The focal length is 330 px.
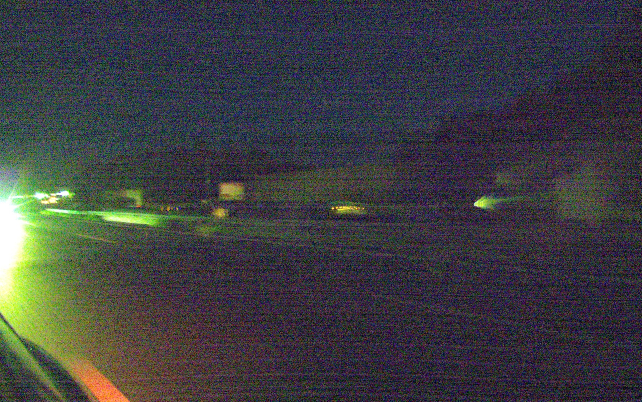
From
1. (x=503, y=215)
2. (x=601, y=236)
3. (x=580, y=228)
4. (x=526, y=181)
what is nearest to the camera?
(x=601, y=236)

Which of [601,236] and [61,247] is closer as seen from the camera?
[601,236]

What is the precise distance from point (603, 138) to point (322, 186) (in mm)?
30287

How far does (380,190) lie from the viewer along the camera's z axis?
40.9 metres

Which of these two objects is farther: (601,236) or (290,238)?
(290,238)

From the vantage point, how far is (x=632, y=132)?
82.8ft

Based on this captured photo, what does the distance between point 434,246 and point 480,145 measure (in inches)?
1068

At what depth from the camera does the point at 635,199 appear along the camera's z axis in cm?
2460

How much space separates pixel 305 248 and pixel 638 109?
1115 inches

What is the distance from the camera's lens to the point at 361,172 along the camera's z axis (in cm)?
4251

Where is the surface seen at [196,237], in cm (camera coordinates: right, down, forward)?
(-588, 181, 1644)

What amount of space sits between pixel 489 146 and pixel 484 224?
22.8 meters

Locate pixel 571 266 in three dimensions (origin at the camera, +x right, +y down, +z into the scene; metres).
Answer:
(6.08, 1.53, 7.92)

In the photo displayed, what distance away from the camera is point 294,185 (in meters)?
51.0

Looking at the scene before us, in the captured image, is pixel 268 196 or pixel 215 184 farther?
pixel 215 184

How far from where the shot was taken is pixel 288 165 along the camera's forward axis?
64.4 m

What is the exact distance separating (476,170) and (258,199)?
116 ft

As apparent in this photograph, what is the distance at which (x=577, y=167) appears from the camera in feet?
86.0

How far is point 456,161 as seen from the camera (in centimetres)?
3280

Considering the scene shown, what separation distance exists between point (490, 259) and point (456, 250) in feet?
3.30

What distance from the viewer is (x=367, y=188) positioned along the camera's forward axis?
41936mm

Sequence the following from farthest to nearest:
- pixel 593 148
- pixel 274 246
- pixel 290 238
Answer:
pixel 593 148
pixel 290 238
pixel 274 246

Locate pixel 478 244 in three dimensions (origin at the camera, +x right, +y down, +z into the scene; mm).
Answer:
(4723, 1243, 9700)
